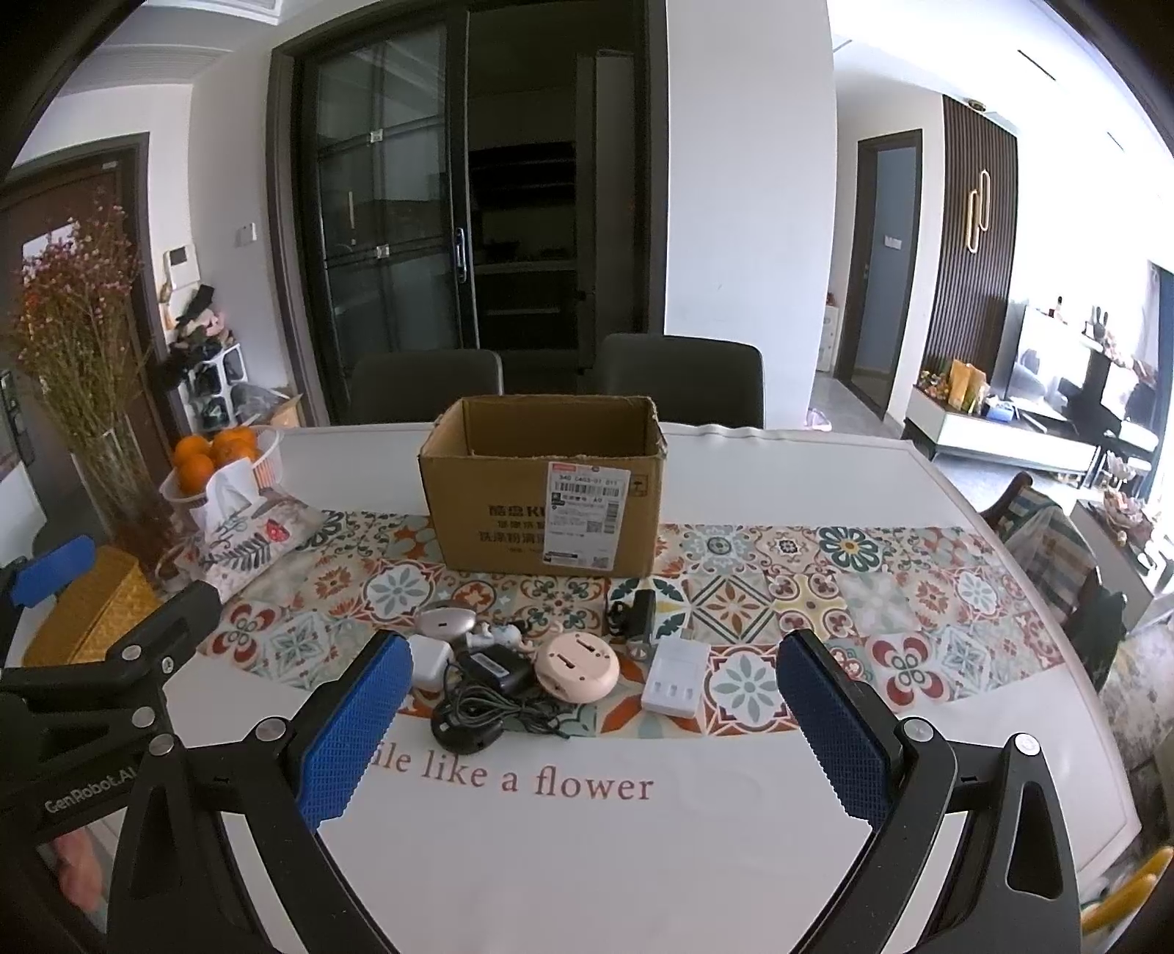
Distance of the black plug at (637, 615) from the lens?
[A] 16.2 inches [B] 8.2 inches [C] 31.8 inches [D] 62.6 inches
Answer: A
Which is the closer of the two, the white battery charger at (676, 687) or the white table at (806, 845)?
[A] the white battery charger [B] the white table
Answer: B
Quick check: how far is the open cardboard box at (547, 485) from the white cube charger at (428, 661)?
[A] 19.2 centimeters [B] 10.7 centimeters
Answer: A
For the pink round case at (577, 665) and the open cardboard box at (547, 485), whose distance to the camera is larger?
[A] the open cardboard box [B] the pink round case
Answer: A
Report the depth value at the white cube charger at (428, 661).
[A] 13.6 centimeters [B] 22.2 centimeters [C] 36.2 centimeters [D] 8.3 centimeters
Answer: C
